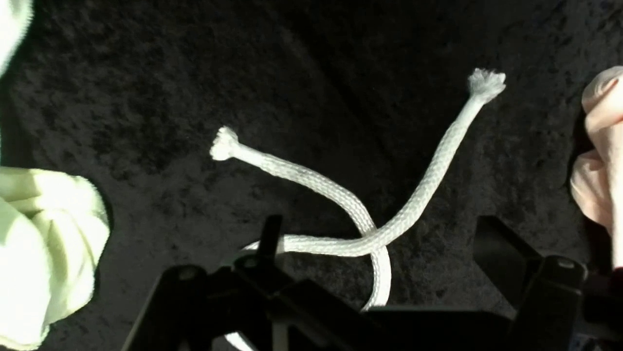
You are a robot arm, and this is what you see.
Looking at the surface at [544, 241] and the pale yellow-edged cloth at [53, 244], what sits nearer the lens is the pale yellow-edged cloth at [53, 244].
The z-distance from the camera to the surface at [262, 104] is 10.5 in.
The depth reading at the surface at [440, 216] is 11.6 in.
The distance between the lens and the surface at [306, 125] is 10.7 in.
